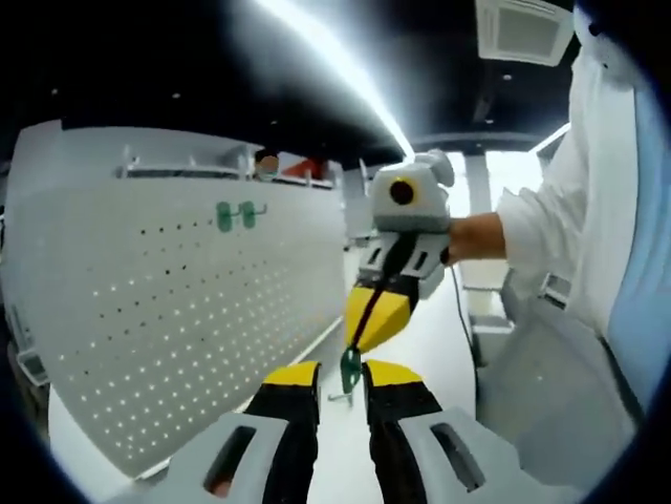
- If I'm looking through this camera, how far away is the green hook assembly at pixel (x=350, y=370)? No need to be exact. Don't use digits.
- thirteen centimetres
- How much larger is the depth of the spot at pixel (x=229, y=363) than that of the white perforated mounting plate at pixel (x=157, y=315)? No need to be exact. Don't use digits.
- nine centimetres
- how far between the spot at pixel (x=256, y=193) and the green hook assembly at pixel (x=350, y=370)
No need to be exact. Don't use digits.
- thirty-two centimetres
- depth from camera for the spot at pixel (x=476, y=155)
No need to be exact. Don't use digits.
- four hundred nineteen centimetres
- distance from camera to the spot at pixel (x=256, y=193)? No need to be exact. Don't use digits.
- thirty-five centimetres
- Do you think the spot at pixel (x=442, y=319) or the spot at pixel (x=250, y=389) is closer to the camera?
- the spot at pixel (x=250, y=389)
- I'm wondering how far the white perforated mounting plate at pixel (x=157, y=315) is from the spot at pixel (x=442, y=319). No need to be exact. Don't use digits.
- sixty-three centimetres
